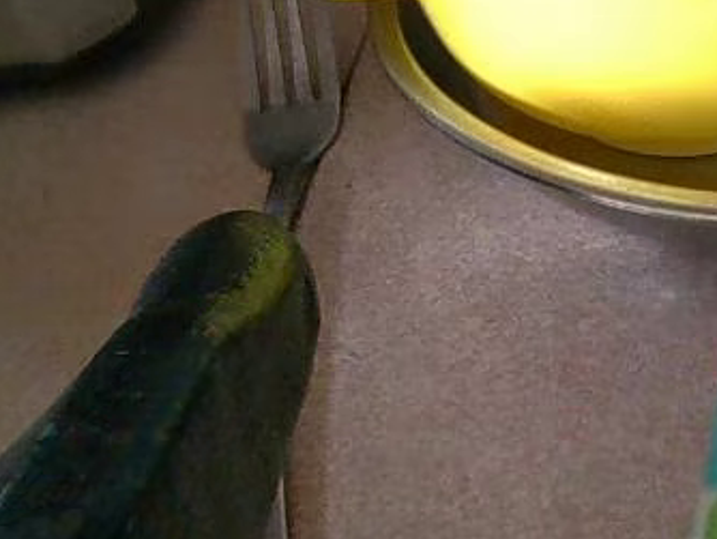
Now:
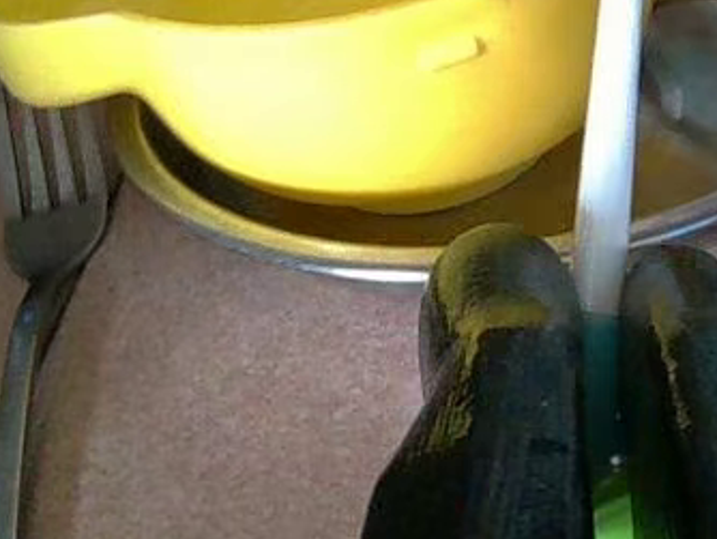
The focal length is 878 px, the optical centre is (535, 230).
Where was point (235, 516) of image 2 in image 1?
[485, 409]
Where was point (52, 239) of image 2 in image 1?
[291, 132]
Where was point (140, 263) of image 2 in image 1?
[374, 162]
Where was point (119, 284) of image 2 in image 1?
[355, 181]
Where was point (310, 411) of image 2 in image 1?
[554, 318]
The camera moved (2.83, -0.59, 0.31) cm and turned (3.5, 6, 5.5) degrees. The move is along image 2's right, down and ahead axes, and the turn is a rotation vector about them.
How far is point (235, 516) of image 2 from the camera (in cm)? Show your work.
Same point in image 1: (485, 409)
Lens distortion: small
Corrected for the turn = (485, 409) rotated by (-3.5, -6, -5.5) degrees = (411, 476)
Disparity in x = 411 - 235 = 176 px
Pixels from centre = 411 - 535 = -124 px
Depth = (focal length * move right - pixels from centre * move ahead) / disparity = (878 * 2.83 - (-124) * 0.31) / 176 = (2484.74 - (-38.44)) / 176 = 2523.18 / 176 = 14.3 cm
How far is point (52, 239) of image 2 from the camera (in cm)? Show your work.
Same point in image 1: (291, 132)
Lens distortion: small
Corrected for the turn = (291, 132) rotated by (-3.5, -6, -5.5) degrees = (184, 212)
Disparity in x = 184 - 52 = 132 px
Pixels from centre = 184 - 535 = -351 px
Depth = (focal length * move right - pixels from centre * move ahead) / disparity = (878 * 2.83 - (-351) * 0.31) / 132 = (2484.74 - (-108.81)) / 132 = 2593.55 / 132 = 19.6 cm
